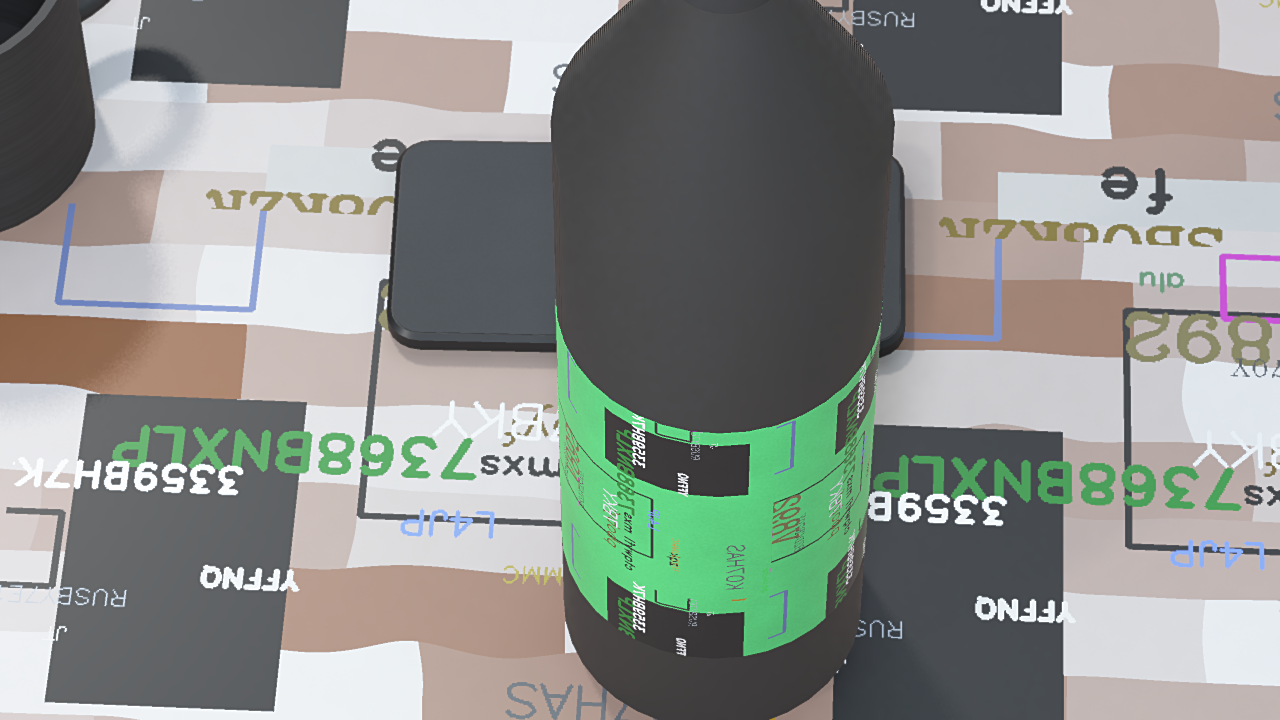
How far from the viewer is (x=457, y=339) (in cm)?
144.9

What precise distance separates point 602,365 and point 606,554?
9.2 centimetres

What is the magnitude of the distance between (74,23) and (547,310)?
169 millimetres

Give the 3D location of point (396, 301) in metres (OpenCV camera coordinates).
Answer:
(-0.075, -0.018, 1.455)

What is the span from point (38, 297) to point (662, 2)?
1.188 ft

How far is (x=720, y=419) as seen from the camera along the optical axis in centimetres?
124.6

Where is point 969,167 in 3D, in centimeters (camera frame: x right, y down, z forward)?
(10.4, -6.1, 149.4)

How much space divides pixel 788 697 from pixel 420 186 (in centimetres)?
21.6

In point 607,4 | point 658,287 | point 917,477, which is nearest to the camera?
point 658,287

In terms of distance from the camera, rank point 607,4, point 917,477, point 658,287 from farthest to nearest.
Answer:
point 607,4 > point 917,477 > point 658,287

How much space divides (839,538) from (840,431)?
0.187ft

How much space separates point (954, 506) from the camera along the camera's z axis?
1422mm

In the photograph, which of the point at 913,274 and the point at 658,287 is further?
the point at 913,274

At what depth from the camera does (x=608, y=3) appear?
5.027 ft

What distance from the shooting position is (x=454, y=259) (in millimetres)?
1464

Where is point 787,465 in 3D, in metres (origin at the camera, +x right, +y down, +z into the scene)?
(0.040, 0.028, 1.271)

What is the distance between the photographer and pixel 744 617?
132.9 centimetres

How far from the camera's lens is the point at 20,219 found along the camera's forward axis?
1480 mm

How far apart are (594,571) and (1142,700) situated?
171 millimetres

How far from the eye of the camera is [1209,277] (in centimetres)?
147.0

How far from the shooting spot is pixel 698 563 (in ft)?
4.281
